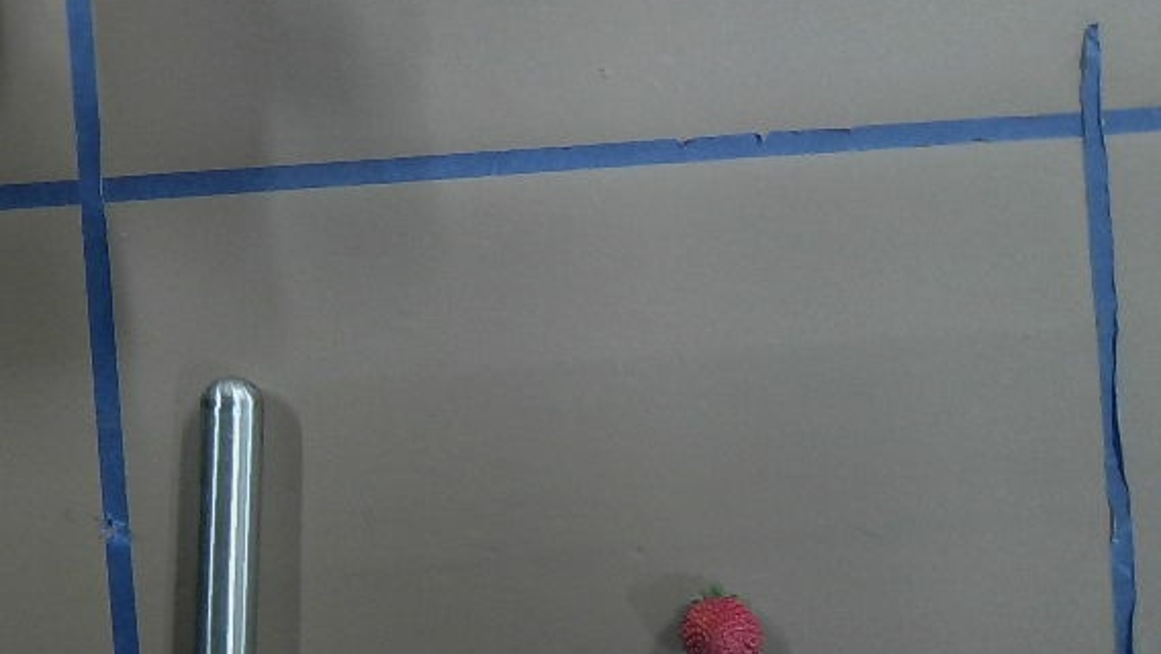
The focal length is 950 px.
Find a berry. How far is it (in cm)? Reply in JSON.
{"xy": [722, 634], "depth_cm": 35.3}
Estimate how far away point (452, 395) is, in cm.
37.6
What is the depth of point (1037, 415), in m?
0.378
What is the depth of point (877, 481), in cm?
37.8
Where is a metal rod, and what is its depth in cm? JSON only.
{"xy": [231, 403], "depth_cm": 35.8}
